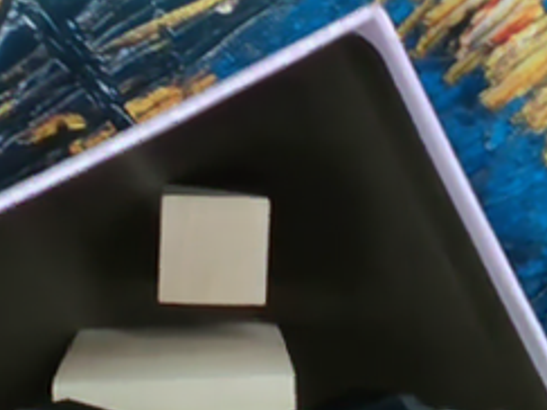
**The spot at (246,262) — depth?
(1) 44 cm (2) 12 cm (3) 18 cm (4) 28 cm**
(4)

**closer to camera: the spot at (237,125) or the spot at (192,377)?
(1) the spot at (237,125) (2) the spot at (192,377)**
(2)

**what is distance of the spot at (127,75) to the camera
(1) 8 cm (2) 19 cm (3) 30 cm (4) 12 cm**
(3)

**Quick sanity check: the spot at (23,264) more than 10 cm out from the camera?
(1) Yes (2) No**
(1)

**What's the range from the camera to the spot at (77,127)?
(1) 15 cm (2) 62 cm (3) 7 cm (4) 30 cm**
(4)

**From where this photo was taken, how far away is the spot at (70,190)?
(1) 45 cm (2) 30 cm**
(2)

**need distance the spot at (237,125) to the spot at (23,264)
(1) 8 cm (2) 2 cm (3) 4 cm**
(1)

